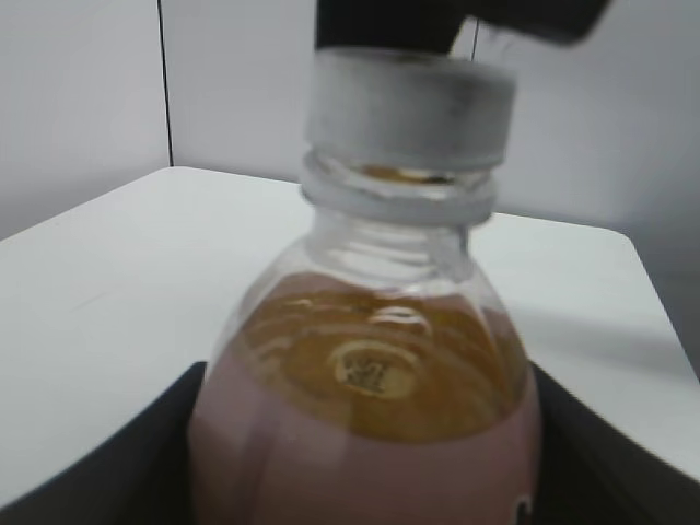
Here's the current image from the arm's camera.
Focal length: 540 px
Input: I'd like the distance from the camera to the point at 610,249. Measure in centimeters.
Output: That's 57.8 centimeters.
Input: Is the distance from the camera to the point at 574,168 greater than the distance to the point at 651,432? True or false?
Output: true
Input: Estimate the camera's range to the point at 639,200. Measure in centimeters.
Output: Somewhere near 62.7 centimeters.
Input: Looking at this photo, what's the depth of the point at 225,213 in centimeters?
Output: Close to 60.9 centimeters.
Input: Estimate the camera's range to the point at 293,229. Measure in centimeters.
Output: 58.2 centimeters, roughly.
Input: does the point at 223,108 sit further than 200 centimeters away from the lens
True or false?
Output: false
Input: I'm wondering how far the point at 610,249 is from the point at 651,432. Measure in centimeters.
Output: About 28.6 centimeters, straight-line.
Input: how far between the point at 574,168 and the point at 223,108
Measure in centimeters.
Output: Approximately 45.5 centimeters.
